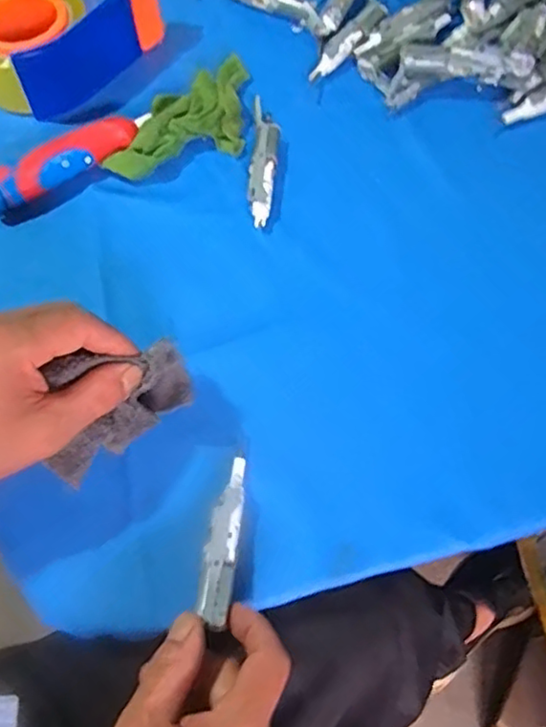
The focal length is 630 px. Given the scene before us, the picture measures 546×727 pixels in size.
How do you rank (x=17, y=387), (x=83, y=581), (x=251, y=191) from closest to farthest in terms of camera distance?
(x=17, y=387)
(x=83, y=581)
(x=251, y=191)

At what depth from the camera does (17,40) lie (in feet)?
1.715

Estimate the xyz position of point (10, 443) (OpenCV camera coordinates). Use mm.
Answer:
(-137, 42, 325)

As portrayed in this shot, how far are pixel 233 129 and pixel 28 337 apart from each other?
0.923 ft

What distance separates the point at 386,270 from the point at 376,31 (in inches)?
9.02

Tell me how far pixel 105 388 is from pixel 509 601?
0.638 m

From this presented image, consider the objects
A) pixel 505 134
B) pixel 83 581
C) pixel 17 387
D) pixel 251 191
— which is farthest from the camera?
pixel 505 134

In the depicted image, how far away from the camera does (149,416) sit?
400mm

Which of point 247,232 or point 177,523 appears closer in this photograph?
point 177,523

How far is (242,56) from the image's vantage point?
56.7cm

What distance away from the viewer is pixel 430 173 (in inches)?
20.61

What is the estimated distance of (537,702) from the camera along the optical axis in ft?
2.439

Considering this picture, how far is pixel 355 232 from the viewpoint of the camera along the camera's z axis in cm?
50.1

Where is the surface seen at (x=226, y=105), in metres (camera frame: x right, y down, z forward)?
(-0.039, -0.208, 0.527)

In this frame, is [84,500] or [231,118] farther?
[231,118]

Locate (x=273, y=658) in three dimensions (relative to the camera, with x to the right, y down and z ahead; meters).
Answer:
(0.000, 0.153, 0.319)

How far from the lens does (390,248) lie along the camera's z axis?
0.500m

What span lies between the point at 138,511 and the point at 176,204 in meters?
0.245

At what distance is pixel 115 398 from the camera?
1.178 ft

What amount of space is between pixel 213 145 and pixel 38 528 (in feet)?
1.062

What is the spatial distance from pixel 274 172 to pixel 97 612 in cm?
34.2

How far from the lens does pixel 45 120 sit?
1.769ft
